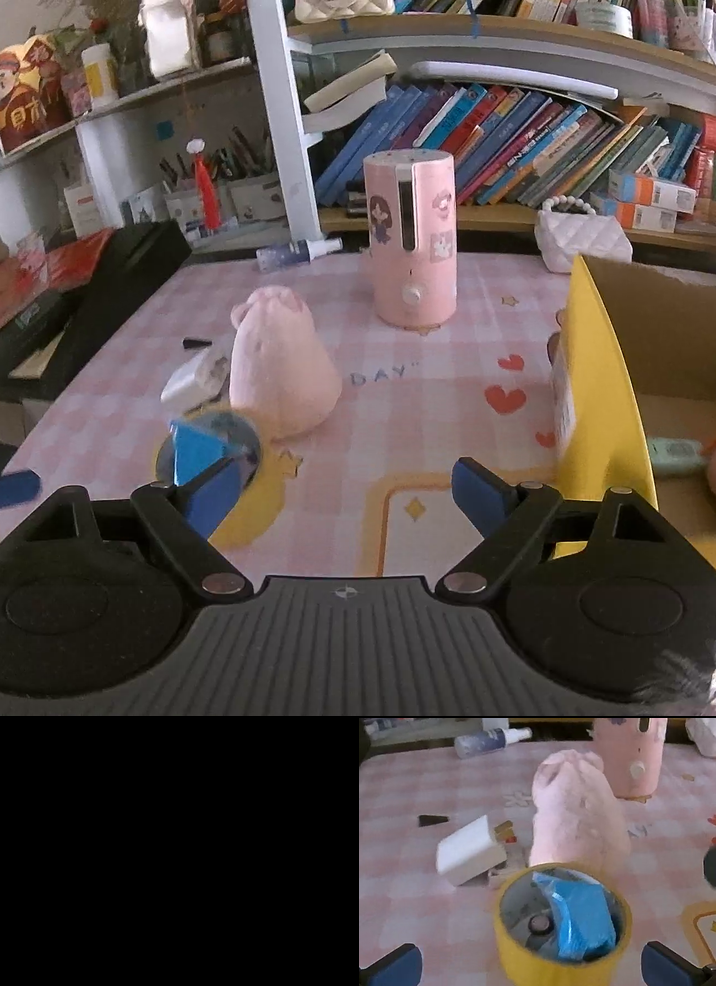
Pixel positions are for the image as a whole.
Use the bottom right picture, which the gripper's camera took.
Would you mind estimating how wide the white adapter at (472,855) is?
Looks like 2 inches.
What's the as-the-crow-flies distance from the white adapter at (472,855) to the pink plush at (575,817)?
About 3 inches.
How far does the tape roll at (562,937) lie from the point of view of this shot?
Maybe 8 inches.
